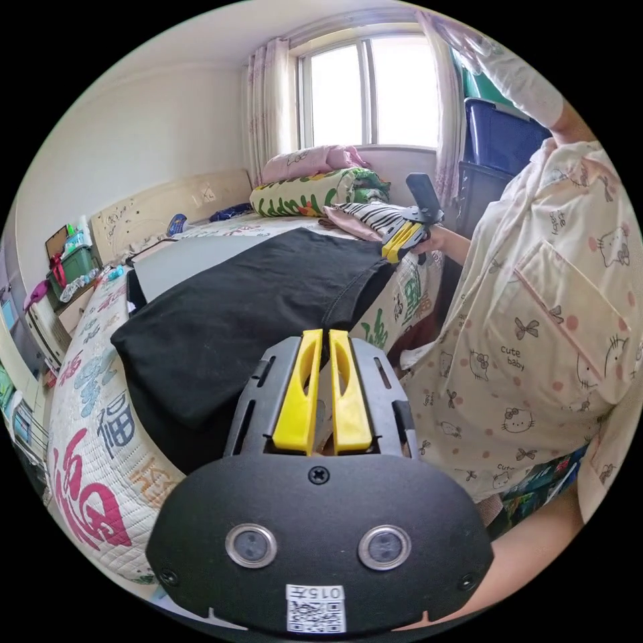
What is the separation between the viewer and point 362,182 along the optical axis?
4.110 ft

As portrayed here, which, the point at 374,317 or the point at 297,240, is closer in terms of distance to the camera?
the point at 374,317

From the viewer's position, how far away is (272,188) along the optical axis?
1.542 meters

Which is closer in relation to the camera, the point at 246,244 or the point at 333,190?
the point at 246,244

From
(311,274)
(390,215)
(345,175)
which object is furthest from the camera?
(345,175)

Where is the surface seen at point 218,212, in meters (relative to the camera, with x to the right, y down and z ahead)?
(-1.496, -1.640, 2.147)

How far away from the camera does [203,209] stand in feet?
7.310

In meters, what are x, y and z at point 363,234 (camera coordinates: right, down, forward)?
(0.180, -0.423, 0.780)

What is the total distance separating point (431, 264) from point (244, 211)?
8.992 feet

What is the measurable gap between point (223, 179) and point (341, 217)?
9.514 feet

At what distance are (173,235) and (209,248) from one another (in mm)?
1826

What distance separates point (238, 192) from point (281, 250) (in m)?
3.218

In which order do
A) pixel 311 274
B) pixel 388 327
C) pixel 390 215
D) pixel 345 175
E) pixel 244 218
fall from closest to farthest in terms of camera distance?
pixel 311 274, pixel 388 327, pixel 390 215, pixel 345 175, pixel 244 218

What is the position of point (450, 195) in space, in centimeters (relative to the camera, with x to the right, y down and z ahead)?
(106.9, -111.3, 112.7)

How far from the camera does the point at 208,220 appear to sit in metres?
2.293

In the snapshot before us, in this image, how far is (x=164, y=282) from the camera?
529 mm

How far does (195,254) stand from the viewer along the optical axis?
77.5 centimetres

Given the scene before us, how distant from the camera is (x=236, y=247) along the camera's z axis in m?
0.758

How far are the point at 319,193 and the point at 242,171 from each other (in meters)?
2.522

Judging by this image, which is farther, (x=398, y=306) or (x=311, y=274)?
(x=398, y=306)

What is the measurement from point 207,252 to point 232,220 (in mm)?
1687

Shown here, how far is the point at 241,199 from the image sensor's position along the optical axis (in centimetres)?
264.0

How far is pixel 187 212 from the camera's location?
6.705ft
